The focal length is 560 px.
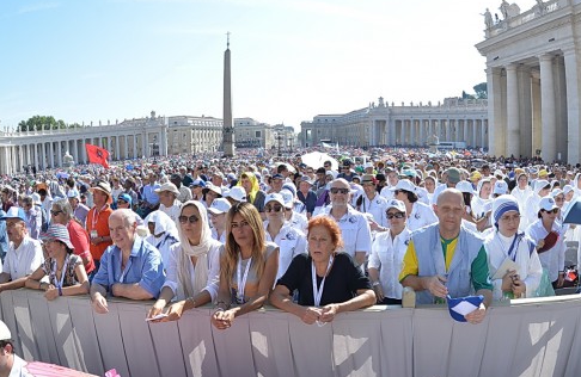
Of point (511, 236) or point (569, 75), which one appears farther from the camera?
point (569, 75)

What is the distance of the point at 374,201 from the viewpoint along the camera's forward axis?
30.8ft

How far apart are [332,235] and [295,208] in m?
5.25

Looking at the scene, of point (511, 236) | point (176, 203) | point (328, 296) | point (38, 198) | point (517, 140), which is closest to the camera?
point (328, 296)

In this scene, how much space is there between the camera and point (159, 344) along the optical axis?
4789 millimetres

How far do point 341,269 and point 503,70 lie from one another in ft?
148

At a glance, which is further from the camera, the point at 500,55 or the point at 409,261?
the point at 500,55

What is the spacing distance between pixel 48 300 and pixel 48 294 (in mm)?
146

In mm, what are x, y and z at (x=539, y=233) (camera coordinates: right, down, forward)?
(3300, 592, 7089)

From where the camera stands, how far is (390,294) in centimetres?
560

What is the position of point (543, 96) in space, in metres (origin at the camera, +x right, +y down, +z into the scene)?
(16.80, -6.15, 36.02)

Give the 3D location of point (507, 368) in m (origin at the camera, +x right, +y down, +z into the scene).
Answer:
(1.67, 1.38, 4.09)

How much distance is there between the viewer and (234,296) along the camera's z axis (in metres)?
4.53

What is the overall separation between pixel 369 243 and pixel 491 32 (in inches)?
1726

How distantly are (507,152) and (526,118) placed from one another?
2.93 metres

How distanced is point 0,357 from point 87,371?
1.32m

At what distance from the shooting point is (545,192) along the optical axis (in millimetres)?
12641

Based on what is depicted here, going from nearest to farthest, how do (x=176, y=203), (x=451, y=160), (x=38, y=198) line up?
1. (x=176, y=203)
2. (x=38, y=198)
3. (x=451, y=160)

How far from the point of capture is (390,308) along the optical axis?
406cm

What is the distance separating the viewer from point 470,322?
12.6ft

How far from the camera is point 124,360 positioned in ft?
16.4

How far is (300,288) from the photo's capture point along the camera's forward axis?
4.37m

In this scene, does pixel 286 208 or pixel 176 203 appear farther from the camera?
pixel 176 203
